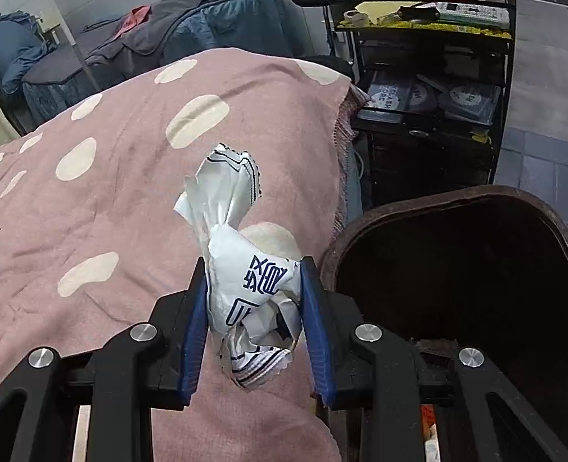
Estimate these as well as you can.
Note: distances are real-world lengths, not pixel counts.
Query: Tell me how far it is between the spot at pixel x=368, y=433 and the spot at pixel x=403, y=116.
Result: I get 70.7 cm.
Query: how far between the spot at pixel x=388, y=147 and the spot at pixel x=498, y=323
Result: The distance is about 61.2 cm.
Query: The spot at pixel x=8, y=264 — depth?
Result: Looks like 29.3 cm.
